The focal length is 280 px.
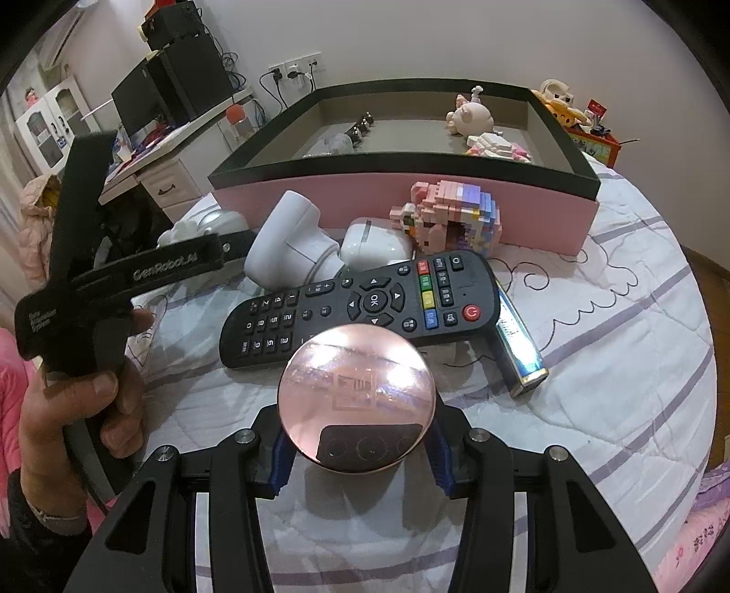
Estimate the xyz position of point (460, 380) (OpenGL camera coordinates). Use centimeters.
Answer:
(4.8, -3.2, -12.6)

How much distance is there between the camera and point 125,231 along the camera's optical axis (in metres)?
1.147

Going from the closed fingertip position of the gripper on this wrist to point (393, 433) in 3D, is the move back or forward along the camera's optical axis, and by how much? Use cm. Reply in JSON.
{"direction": "back", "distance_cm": 5.3}

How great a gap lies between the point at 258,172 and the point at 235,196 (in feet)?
0.125

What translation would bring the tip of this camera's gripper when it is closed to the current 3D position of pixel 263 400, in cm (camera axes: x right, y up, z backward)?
(-5.3, -1.1, -1.2)

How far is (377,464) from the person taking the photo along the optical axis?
0.237ft

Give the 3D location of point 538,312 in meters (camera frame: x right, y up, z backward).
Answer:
(0.099, 0.000, -0.134)

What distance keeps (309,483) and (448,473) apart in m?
0.076

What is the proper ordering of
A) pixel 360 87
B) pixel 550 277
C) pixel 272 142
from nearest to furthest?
1. pixel 550 277
2. pixel 272 142
3. pixel 360 87

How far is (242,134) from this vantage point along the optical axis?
2.819 feet

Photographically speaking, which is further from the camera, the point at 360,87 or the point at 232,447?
the point at 360,87

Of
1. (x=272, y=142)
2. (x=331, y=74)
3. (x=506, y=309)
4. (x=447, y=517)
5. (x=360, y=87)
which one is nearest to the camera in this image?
(x=447, y=517)

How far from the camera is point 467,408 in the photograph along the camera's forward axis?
0.118 m

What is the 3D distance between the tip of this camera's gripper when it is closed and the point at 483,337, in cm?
6.8

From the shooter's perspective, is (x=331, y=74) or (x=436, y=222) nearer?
(x=436, y=222)

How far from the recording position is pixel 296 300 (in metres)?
0.145

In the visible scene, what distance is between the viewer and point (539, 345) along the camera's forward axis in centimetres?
12.4

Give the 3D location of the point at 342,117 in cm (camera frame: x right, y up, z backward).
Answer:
(-2.3, 26.8, -32.0)

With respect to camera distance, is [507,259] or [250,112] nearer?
[507,259]

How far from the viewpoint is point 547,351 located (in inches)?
4.77

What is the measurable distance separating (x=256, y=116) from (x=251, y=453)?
4.587 ft

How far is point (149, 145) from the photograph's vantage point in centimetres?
77.2

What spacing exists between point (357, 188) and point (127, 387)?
18.9 cm

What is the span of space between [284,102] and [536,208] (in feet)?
4.166

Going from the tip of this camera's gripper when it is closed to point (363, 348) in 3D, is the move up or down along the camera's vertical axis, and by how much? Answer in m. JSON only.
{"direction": "up", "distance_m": 0.025}

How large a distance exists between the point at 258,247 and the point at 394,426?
118 mm

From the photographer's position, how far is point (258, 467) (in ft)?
0.224
